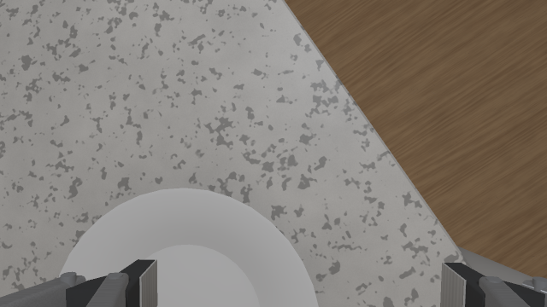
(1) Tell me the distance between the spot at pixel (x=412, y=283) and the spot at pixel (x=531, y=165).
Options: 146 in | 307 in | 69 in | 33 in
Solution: 33 in
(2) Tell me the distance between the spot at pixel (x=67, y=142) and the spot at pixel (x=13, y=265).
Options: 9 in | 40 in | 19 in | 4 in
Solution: 4 in
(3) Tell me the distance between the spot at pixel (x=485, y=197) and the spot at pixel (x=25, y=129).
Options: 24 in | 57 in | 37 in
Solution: 37 in
